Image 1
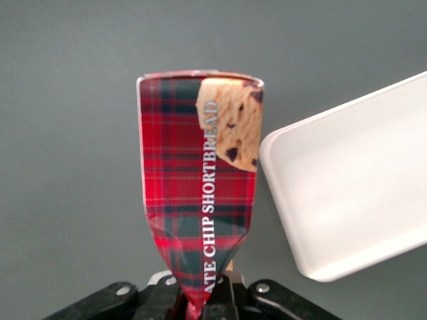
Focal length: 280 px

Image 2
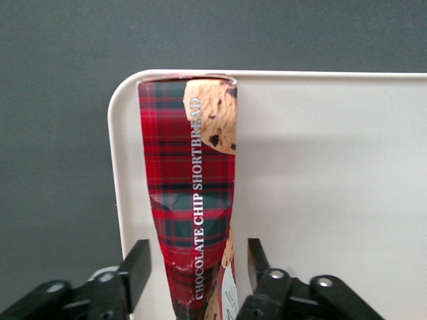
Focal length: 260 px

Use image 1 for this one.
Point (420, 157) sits 37.8 cm from the camera.
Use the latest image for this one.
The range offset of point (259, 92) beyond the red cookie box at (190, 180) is 6.1 cm.
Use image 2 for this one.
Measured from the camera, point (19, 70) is 17.3 cm away.
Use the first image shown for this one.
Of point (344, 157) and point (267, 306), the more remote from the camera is point (344, 157).
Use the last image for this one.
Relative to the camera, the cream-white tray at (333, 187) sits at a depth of 21.0 cm.
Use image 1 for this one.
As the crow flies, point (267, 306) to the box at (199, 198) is 4.8 cm.
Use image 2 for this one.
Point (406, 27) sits 18.3 cm from the camera.
